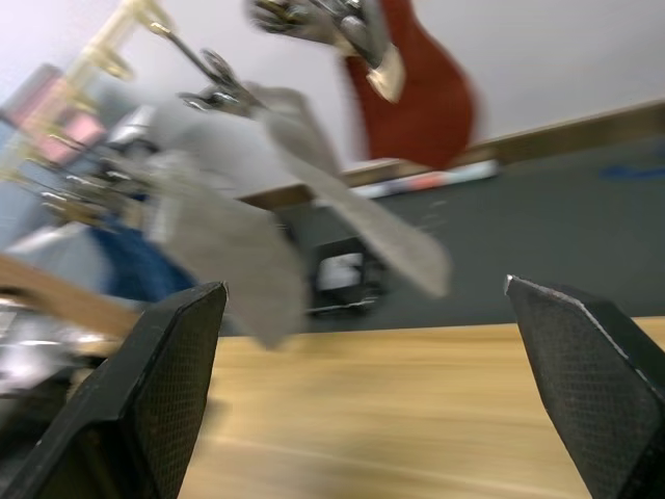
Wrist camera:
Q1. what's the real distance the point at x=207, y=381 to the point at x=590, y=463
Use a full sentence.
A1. Between the point at x=207, y=381 and the point at x=590, y=463, the distance is 0.075 m.

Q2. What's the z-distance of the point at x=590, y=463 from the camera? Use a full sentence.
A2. As far as I can tell, the point at x=590, y=463 is 0.070 m from the camera.

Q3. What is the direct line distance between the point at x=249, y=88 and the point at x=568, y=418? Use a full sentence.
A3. The vector from the point at x=249, y=88 to the point at x=568, y=418 has a length of 0.215 m.

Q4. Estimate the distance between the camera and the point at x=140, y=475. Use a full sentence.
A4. The estimated depth of the point at x=140, y=475 from the camera is 0.060 m.

